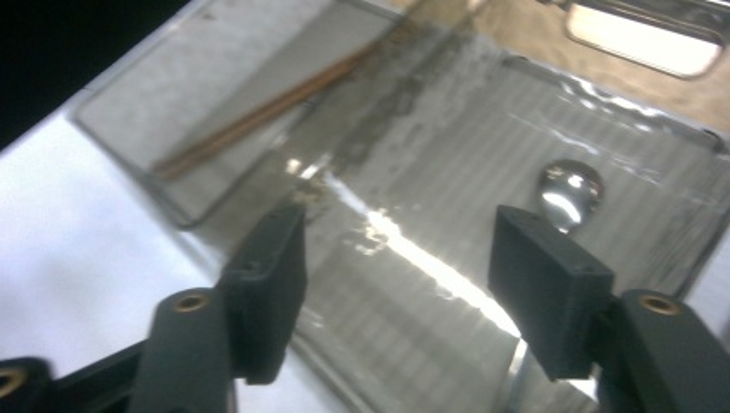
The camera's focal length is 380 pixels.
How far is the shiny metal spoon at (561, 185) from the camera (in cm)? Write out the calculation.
Actual size ≈ 3.9 cm
Edges: (545, 169), (590, 214)
Apparent size = √((590 − 545)² + (214 − 169)²) = 64 px
Depth = focal length × actual size / apparent size = 380 × 3.9 / 64 = 23.2 cm
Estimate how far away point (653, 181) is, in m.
0.228
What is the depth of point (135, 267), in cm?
27.7
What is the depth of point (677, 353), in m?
0.053
